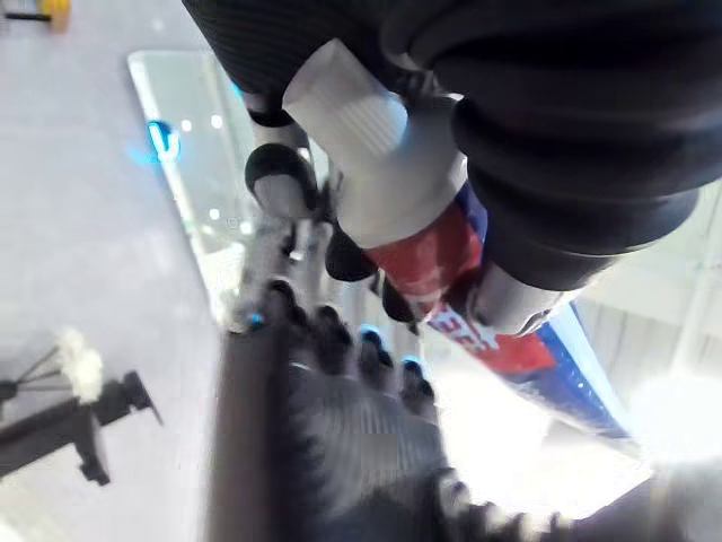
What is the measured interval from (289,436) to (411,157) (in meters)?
0.068

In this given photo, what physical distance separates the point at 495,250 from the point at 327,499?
6.4 cm

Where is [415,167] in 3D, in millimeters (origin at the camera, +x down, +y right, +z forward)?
(-27, 10, 81)

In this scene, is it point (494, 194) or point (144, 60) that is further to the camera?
point (144, 60)

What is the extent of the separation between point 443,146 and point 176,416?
58.8cm

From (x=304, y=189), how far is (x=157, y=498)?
0.635 m

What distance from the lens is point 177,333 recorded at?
48.9 centimetres

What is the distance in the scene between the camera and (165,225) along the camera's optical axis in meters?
0.447

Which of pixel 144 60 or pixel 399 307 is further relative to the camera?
pixel 144 60

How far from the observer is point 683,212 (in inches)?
2.18

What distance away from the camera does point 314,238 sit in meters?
0.119

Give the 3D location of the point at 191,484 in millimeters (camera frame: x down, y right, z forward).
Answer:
(337, -300, 559)

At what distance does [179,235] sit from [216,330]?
0.154 metres

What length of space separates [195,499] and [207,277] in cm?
38.9

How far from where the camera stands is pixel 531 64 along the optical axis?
0.150 ft

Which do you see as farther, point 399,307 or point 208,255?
point 208,255

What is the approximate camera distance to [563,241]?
0.200ft

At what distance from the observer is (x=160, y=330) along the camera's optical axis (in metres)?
0.472

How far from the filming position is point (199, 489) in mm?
571

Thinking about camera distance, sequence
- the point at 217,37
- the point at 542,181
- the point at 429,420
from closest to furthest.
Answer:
the point at 542,181
the point at 217,37
the point at 429,420

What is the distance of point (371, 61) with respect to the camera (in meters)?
0.072

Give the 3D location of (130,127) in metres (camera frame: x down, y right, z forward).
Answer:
(-0.182, -0.285, 0.396)

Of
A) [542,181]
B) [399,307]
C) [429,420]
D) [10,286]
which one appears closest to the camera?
[542,181]
